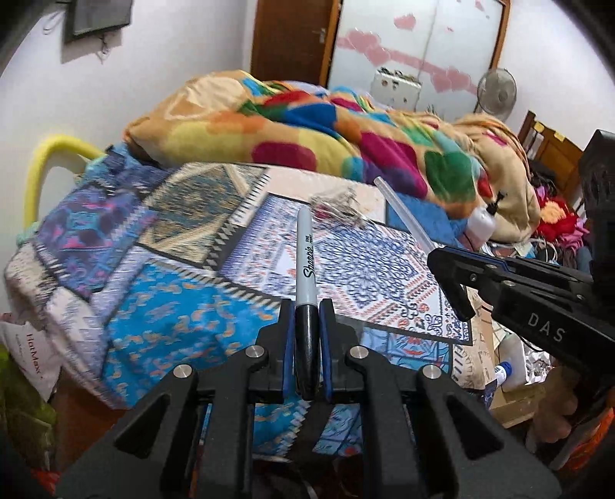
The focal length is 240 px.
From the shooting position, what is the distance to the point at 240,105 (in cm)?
52.7

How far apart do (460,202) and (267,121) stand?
1.590 feet

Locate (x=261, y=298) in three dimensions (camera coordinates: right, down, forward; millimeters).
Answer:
(-51, 55, 249)

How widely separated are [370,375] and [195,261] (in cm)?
26.1

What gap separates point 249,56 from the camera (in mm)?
2001

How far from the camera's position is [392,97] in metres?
1.416

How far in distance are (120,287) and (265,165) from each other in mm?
330

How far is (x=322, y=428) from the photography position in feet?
0.700

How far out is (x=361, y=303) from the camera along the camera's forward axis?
0.259 m

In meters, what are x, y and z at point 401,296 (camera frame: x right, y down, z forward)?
(0.114, 0.059, 0.271)

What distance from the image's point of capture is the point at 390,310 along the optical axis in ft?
0.840

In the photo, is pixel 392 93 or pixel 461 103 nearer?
pixel 392 93

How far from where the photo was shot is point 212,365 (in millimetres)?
210

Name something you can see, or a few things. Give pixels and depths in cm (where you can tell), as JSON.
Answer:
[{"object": "small tangled scrap", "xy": [338, 208], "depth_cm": 36.6}, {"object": "Sharpie marker", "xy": [305, 261], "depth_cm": 13.7}, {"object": "wooden door", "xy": [291, 33]}, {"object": "yellow tube", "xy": [42, 168]}, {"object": "heaped multicoloured blanket", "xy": [308, 126], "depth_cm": 50.3}, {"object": "patterned bedspread", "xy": [162, 319], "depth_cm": 21.3}]

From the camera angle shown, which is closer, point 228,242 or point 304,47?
point 228,242

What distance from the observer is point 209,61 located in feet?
4.831

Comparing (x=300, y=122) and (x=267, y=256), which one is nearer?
(x=267, y=256)

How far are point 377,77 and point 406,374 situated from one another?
189.4cm
